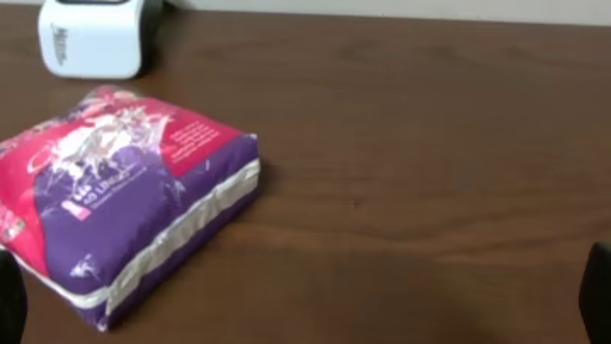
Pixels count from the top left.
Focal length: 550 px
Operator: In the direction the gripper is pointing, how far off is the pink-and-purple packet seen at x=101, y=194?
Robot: Looks like 0.153 m.
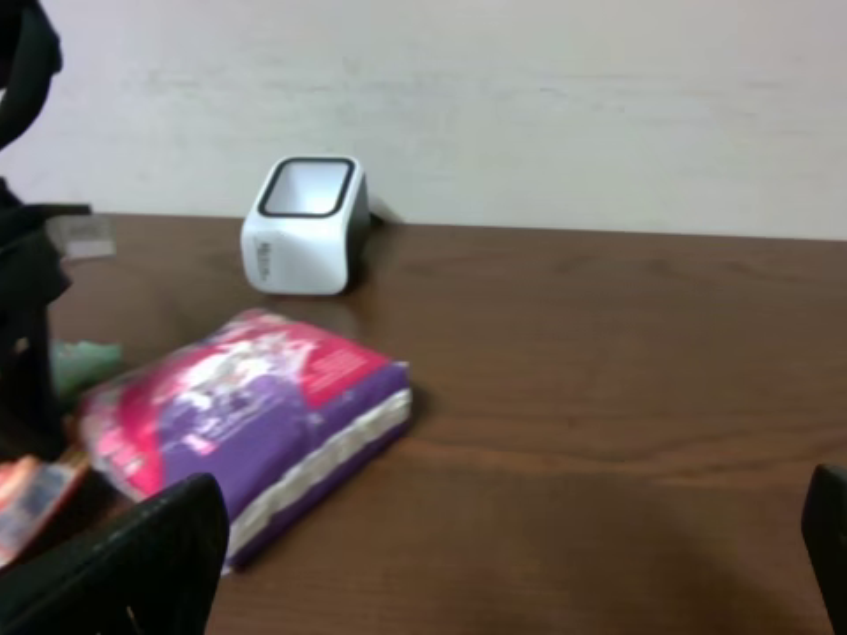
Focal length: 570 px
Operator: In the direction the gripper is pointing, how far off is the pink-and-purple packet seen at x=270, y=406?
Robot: Looks like 0.157 m.
